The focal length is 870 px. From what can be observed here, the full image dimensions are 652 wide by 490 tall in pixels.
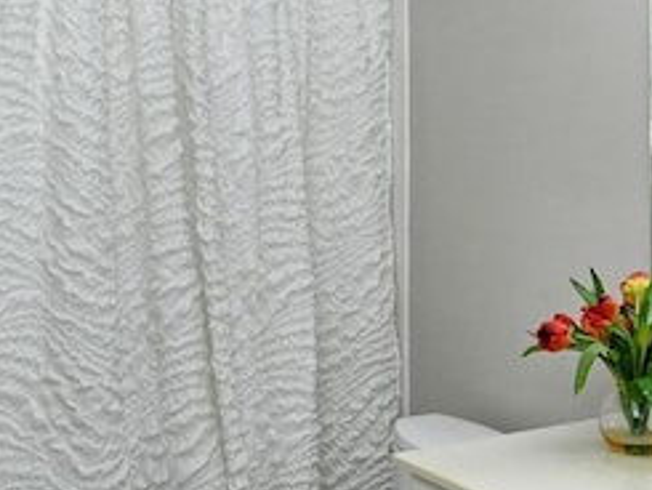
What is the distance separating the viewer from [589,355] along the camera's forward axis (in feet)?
4.20

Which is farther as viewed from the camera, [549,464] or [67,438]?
[67,438]

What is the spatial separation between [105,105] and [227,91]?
259mm

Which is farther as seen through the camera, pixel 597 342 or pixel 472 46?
pixel 472 46

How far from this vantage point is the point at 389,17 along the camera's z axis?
2318mm

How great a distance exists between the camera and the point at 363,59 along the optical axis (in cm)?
227

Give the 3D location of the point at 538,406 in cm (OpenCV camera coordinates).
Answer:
(46, 35, 181)

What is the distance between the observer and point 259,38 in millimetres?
2087

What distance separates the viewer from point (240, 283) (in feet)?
6.69

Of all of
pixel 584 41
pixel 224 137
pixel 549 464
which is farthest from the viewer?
pixel 224 137

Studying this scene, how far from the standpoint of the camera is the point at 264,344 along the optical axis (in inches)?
81.7

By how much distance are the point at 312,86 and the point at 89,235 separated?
2.12 ft

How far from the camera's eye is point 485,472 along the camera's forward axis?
4.06 ft

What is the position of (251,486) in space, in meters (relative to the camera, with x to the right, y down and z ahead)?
(-0.16, 0.55, 2.07)

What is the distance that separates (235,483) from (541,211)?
922 millimetres

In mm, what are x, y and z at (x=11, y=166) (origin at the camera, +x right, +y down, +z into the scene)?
(-593, -152, 1866)

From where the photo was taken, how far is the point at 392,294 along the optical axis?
228 cm

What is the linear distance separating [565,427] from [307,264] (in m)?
0.82

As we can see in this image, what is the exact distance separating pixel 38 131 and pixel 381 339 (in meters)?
0.92

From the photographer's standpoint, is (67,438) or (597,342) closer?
(597,342)

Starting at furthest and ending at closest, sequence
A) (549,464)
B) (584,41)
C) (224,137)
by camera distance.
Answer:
(224,137), (584,41), (549,464)

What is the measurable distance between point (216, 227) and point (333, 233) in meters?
0.32

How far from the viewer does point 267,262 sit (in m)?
2.07
